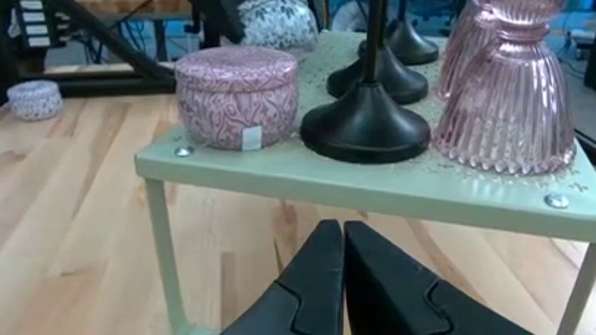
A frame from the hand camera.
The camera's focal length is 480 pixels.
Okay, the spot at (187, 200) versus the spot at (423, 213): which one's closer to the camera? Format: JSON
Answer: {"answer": "spot at (423, 213)"}
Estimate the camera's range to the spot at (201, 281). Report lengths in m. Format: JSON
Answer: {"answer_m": 0.358}
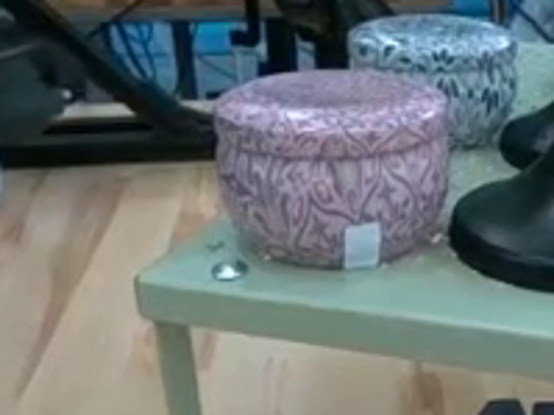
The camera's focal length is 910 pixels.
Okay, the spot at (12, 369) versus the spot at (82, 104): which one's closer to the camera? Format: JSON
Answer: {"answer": "spot at (12, 369)"}
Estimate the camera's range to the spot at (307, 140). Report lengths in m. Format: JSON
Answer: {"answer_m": 0.226}
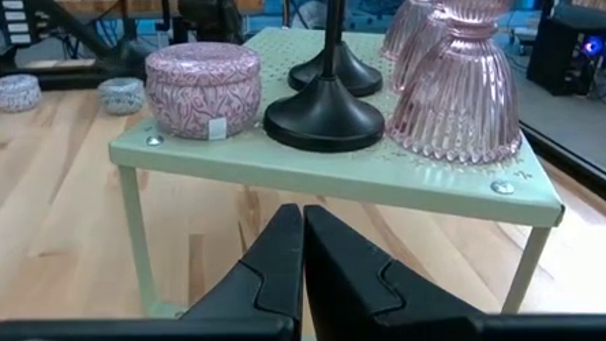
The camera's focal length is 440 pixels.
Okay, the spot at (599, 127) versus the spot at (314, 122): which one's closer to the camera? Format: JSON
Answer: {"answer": "spot at (314, 122)"}
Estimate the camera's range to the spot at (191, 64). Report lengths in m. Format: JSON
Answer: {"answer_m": 0.213}
